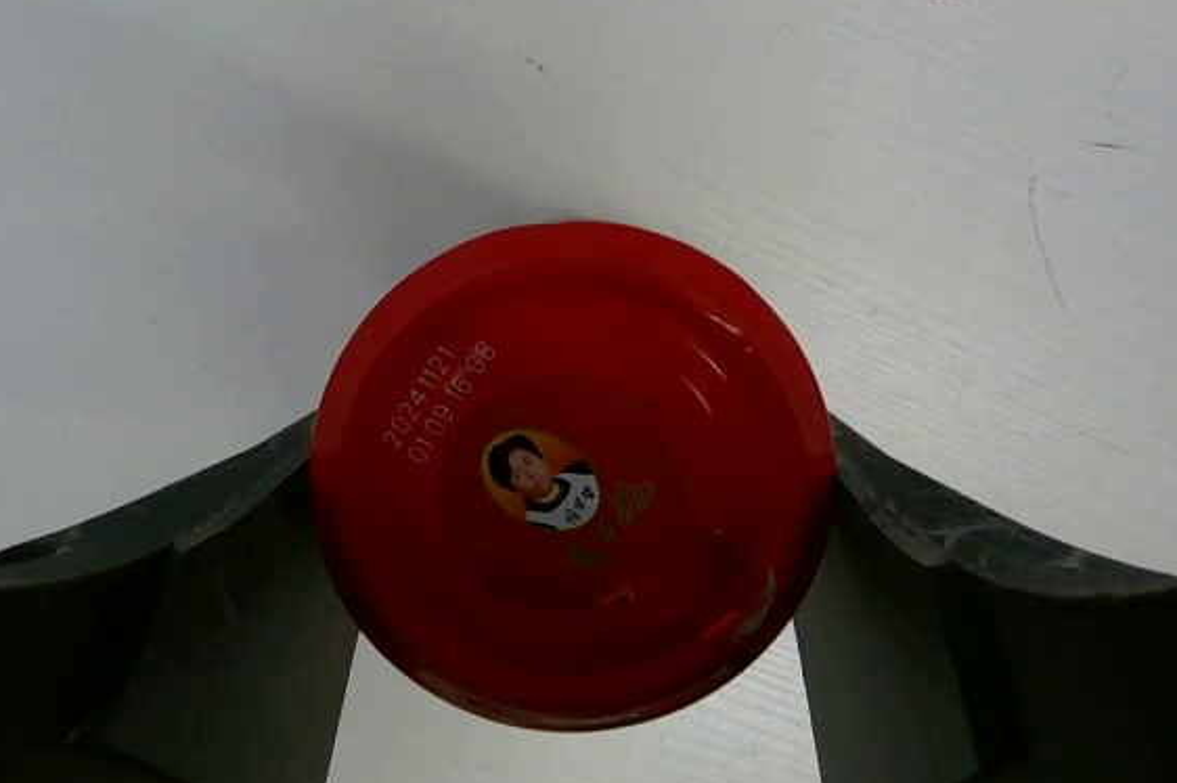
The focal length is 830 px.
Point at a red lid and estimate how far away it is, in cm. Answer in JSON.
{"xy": [572, 463], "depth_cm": 10.8}
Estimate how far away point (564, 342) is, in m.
0.106
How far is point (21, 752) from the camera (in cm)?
6.1
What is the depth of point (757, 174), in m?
0.233
